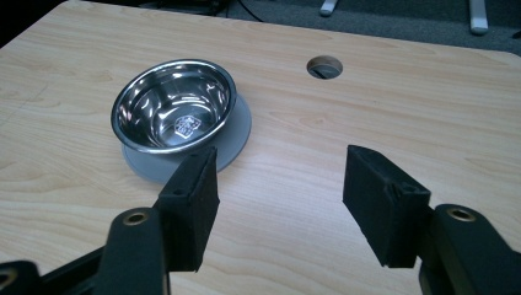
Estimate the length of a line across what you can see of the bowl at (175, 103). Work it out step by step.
Actual span ≈ 13.6 cm
Edges: (111, 122), (235, 91)
Apparent span = √((235 - 111)² + (122 - 91)²) = 128 px
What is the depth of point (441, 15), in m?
1.52
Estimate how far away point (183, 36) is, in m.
0.45
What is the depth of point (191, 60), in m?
0.33
